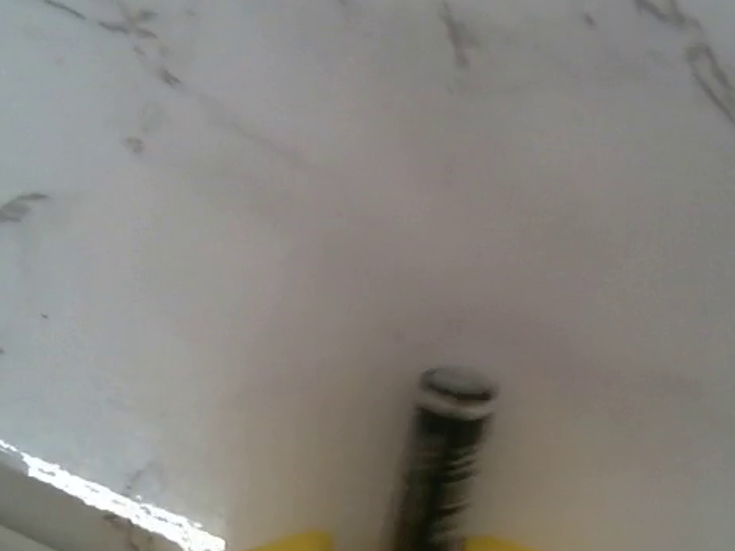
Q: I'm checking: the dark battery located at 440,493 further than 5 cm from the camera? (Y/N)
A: Y
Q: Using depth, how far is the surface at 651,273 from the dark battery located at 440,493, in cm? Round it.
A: 4 cm
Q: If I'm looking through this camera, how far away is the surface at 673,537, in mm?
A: 88 mm
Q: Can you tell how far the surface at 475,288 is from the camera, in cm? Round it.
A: 8 cm
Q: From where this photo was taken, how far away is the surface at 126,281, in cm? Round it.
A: 9 cm
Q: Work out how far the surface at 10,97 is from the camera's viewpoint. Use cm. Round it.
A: 9 cm
